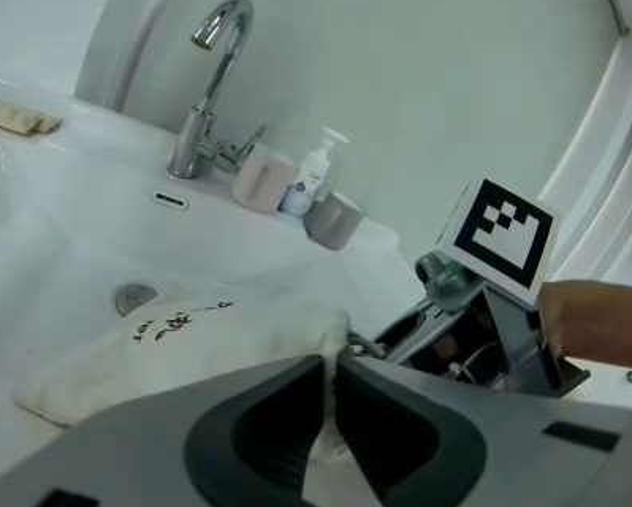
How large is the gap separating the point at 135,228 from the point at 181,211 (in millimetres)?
79

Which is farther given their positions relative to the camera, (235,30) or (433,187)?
(433,187)

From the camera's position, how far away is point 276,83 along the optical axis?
0.463m

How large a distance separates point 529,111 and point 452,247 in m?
1.027

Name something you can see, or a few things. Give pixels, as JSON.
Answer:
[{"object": "cloth bag", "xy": [192, 338]}]

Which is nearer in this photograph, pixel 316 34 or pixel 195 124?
pixel 195 124

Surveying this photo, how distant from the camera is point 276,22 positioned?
38.6 centimetres

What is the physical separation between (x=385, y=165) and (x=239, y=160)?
442mm

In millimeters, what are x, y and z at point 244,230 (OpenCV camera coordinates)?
(-117, -37, 381)

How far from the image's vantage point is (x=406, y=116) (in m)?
0.568

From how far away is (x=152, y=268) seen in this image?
347 millimetres

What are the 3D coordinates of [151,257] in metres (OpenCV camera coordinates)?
(-0.263, 0.009, 0.341)

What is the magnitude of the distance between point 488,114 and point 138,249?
997 mm

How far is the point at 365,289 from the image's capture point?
1.335ft

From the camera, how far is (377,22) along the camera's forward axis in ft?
1.365

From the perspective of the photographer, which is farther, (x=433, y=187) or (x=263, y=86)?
(x=433, y=187)

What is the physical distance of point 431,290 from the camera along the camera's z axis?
0.553 feet

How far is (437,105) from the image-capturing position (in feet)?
1.847
